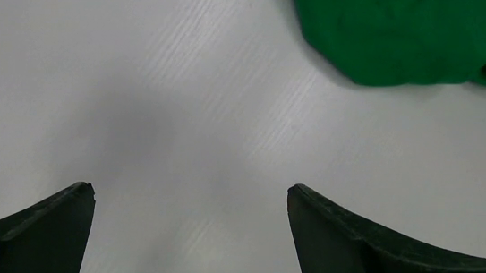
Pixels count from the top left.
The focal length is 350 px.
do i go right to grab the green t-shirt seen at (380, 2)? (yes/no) Yes
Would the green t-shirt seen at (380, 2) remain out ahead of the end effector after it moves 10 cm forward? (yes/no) Yes
